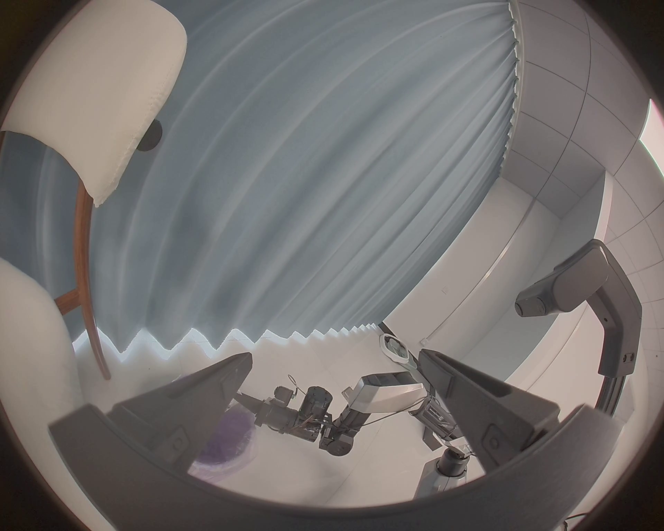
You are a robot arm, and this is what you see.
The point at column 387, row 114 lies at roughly 41.5 centimetres from the camera.
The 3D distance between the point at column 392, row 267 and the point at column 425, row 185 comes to 58.9 centimetres.
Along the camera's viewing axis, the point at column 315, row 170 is 46.8 centimetres out.
